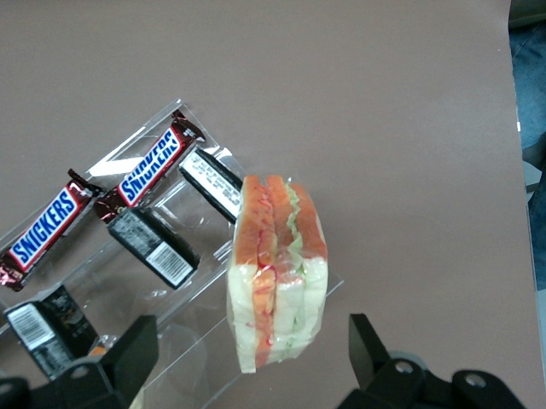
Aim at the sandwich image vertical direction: up
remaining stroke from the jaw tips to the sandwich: 0.01 metres
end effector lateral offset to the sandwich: 0.01 metres to the right
